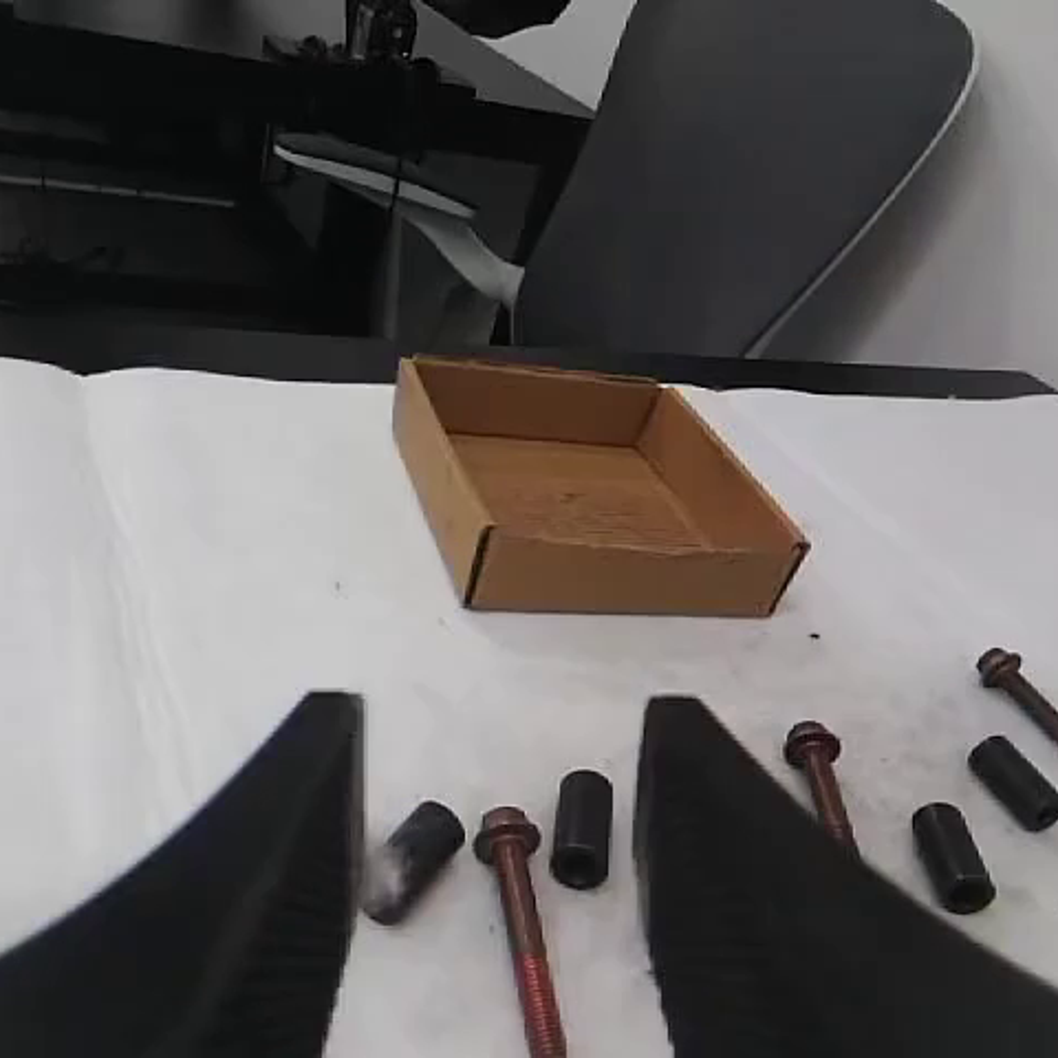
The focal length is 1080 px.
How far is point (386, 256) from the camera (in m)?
2.17
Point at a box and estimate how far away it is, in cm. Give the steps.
Pixel: (580, 494)
Edge pixels: (415, 482), (765, 491)
Apparent span = sqrt((765 - 415)**2 + (491 - 482)**2) = 350 px
Physical span ~ 16.6 cm
Distance from the camera = focal length * physical span / apparent span = 1080 * 16.6 / 350 = 51.2 cm
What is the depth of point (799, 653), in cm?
47.1
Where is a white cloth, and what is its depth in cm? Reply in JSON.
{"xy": [65, 589], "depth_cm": 38.9}
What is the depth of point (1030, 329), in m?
0.94
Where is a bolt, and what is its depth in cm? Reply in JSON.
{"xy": [997, 666], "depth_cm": 47.9}
